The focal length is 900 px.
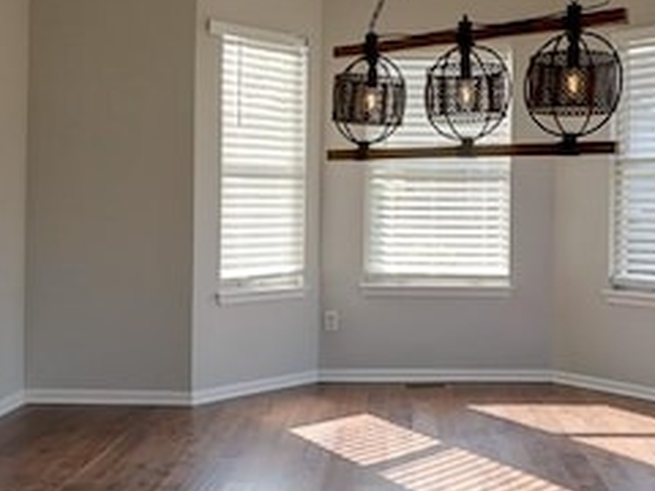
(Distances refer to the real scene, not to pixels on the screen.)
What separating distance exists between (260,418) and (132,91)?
1862mm

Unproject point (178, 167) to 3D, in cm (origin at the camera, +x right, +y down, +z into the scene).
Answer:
(-79, -43, 486)

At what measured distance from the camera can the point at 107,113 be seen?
16.0 feet

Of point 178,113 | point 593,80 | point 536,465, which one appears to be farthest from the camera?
point 178,113

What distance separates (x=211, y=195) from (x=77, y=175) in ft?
2.35

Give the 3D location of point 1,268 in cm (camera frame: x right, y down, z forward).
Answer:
(-165, 11, 472)

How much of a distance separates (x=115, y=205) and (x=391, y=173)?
165 centimetres

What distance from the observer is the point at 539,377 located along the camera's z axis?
17.9ft

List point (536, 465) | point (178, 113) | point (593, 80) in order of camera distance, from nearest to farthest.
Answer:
point (593, 80), point (536, 465), point (178, 113)

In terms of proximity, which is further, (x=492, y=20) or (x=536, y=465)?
(x=492, y=20)

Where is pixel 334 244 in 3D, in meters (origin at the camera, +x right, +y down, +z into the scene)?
(0.05, -0.02, 5.48)

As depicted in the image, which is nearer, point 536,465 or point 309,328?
point 536,465

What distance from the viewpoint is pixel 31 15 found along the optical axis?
4.89 meters

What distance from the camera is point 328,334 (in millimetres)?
5554

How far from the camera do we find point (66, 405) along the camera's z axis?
16.3 feet

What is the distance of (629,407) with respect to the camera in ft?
15.7

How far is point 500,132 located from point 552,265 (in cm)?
87

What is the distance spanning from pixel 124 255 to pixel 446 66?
252 cm

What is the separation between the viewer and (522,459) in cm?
391

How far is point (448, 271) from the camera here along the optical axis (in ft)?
17.9

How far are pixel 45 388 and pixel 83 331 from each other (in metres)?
0.38

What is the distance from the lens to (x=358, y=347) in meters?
5.55

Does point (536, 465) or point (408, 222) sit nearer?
point (536, 465)
